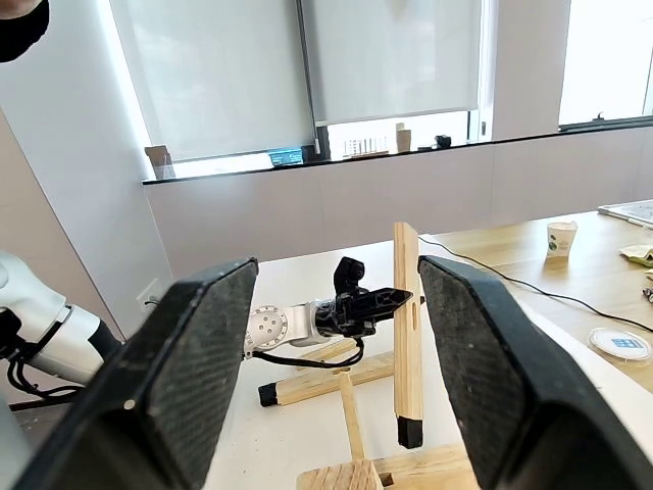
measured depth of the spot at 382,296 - 0.366 meters
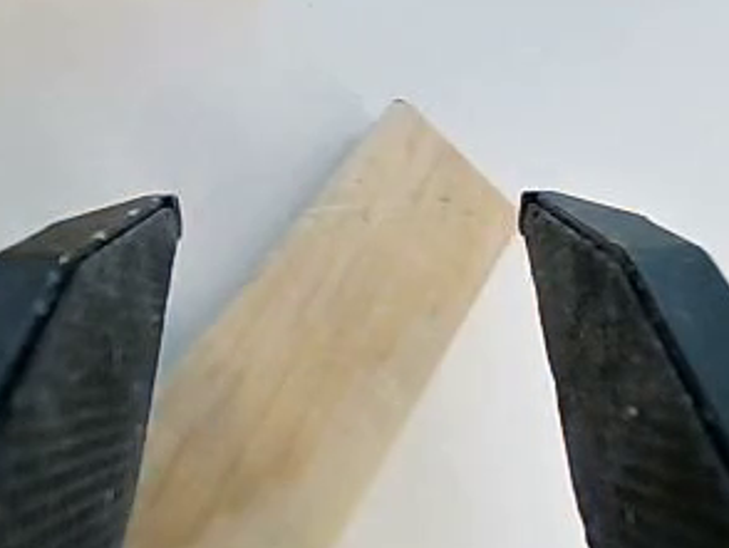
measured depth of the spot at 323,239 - 0.132 meters
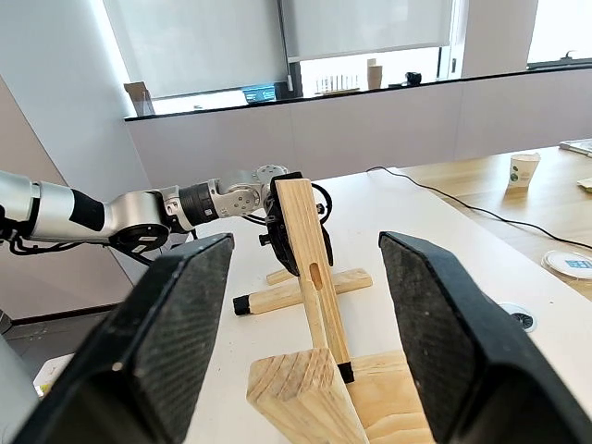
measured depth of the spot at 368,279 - 0.512 meters
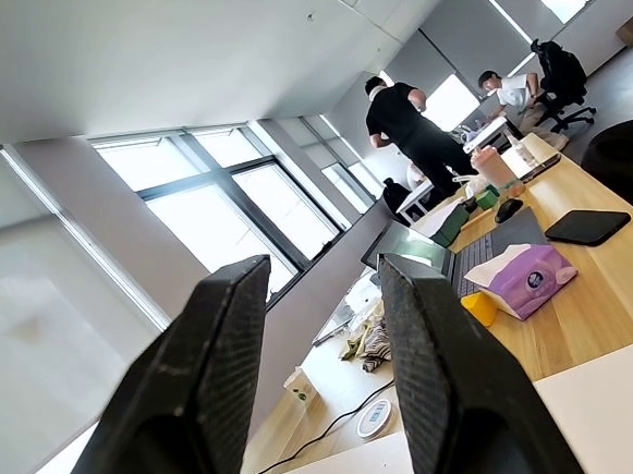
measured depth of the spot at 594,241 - 0.550 meters
